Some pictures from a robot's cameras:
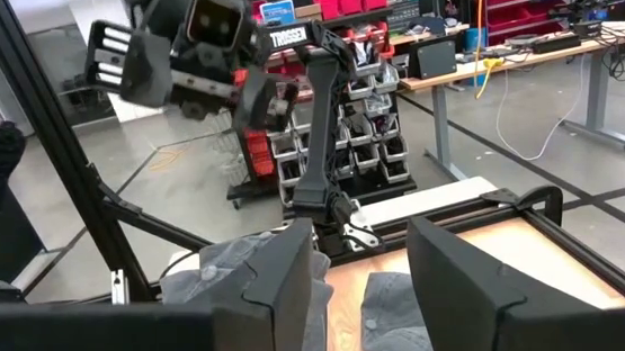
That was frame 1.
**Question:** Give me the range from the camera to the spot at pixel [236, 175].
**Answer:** 322 cm.

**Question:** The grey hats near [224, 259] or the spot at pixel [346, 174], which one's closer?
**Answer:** The grey hats near [224, 259].

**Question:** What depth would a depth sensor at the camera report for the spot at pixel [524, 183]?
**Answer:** 241 cm.

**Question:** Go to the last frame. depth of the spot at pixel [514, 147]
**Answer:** 290 cm.

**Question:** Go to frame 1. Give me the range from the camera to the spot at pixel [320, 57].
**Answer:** 65 cm.

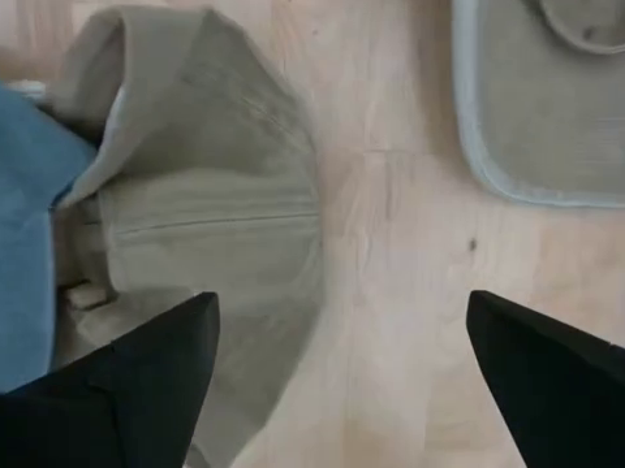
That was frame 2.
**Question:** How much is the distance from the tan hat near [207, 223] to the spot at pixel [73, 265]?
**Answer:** 7 cm.

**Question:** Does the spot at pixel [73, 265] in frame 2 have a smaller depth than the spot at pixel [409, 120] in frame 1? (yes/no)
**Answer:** Yes.

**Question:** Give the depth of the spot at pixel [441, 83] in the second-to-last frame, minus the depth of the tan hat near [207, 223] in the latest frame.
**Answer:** 211 cm.

